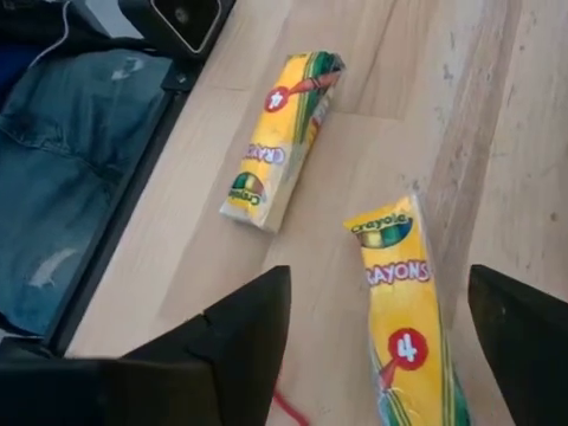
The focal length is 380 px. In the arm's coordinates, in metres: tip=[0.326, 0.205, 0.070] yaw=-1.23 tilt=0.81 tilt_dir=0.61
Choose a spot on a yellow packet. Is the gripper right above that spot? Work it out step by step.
Yellow packet: pixel (423, 400)
Going straight down, the gripper lands at: (398, 305)
Gap right in the picture ≈ 0.005 m
Gap up in the picture ≈ -0.033 m
Picture right, in the arm's axes = (cos(yaw), sin(yaw)) = (cos(-1.23), sin(-1.23)) = (0.334, -0.942)
Picture up, in the arm's axes = (-sin(yaw), cos(yaw)) = (0.942, 0.334)
Move = gap right × picture right + gap up × picture up = 0.005 × (0.334, -0.942) + (-0.033) × (0.942, 0.334) = (-0.029, -0.016) m
Goal = tip + move = (0.326, 0.205) + (-0.029, -0.016) = (0.297, 0.189) m
Length of the move = √((-0.029)² + (-0.016)²) = 0.033 m
Lined up (within 0.02 m)? 0.033 ≥ 0.02, so no
